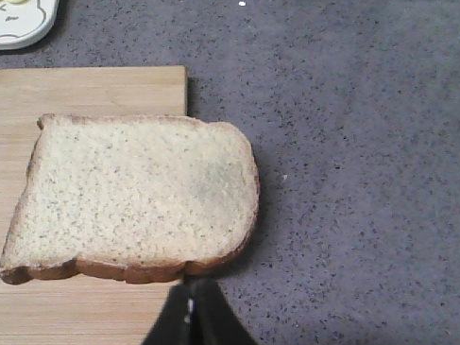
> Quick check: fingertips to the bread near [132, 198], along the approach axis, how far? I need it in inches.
About 5.9 in.
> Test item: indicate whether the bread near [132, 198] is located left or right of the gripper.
Left.
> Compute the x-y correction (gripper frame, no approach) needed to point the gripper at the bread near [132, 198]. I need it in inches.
Left by 1.5 in; down by 1.0 in.
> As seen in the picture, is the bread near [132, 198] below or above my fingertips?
Above.
